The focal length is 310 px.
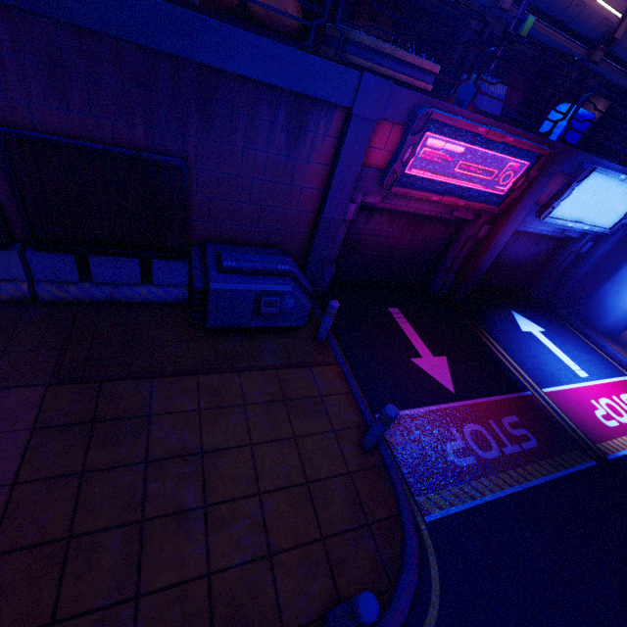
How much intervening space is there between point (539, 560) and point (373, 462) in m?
2.84

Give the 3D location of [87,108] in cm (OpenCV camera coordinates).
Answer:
(-333, -302, 462)

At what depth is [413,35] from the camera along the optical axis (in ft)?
34.4

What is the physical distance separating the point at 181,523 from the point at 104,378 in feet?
8.30

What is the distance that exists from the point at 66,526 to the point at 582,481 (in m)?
8.52

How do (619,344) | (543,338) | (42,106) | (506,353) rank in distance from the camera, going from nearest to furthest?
(42,106), (506,353), (543,338), (619,344)

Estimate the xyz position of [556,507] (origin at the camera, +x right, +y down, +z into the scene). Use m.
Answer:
(4.32, 3.45, 5.56)

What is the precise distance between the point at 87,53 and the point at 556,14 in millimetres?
14252

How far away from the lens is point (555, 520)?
5367 millimetres

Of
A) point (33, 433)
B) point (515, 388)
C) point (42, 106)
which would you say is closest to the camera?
point (33, 433)

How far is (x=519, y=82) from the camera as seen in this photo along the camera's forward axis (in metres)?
12.6

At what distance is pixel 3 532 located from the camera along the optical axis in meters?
3.32

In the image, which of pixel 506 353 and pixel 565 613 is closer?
pixel 565 613

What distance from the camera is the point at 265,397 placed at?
214 inches

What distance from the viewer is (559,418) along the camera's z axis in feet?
24.3

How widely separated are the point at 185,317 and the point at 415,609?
5.83 metres

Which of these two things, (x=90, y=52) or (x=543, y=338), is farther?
(x=543, y=338)

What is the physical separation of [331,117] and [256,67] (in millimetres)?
1567

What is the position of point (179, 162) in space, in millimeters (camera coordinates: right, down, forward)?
(-2131, -2412, 4996)

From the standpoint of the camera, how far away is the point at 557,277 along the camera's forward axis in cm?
1197

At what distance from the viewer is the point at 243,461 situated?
452 centimetres

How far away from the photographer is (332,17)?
30.5ft

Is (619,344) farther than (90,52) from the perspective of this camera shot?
Yes
